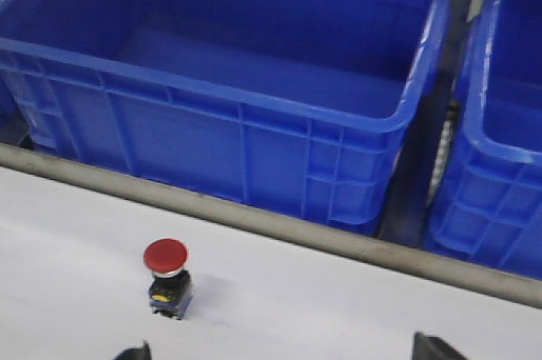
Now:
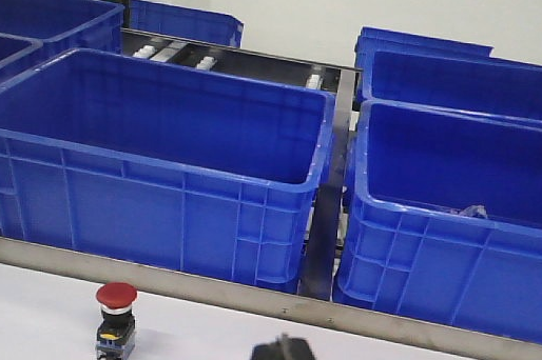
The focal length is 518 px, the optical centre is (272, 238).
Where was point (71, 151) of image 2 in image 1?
[108, 73]
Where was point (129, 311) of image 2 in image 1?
[180, 271]
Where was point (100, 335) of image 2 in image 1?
[152, 295]
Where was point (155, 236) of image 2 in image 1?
[214, 165]
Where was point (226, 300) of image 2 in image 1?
[296, 236]
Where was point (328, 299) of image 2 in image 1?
[415, 246]
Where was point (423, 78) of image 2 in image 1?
out of view
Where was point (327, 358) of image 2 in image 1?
[408, 317]
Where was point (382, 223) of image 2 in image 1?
[495, 171]
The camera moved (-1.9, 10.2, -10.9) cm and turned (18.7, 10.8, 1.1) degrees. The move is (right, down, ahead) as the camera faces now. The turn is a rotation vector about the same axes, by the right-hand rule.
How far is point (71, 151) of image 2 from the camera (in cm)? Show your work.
In image 1: (108, 73)
Lens distortion: small
Corrected for the turn = (108, 73) rotated by (-18.7, -10.8, -1.1) degrees = (1, 246)
Shift in y = 246 − 151 = 95 px
Pixels from centre = 246 − 238 = 8 px
Depth = (focal length × move down − pixels from centre × move ahead) / shift = (518 × 10.2 − 8 × (-10.9)) / 95 = (5283.6 − (-87.2)) / 95 = 5370.8 / 95 = 56.5 cm
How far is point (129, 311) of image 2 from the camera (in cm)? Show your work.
In image 1: (180, 271)
Lens distortion: small
Corrected for the turn = (180, 271) rotated by (-18.7, -10.8, -1.1) degrees = (64, 462)
Shift in y = 462 − 311 = 151 px
Pixels from centre = 462 − 238 = 224 px
Depth = (focal length × move down − pixels from centre × move ahead) / shift = (518 × 10.2 − 224 × (-10.9)) / 151 = (5283.6 − (-2441.6)) / 151 = 7725.2 / 151 = 51.2 cm
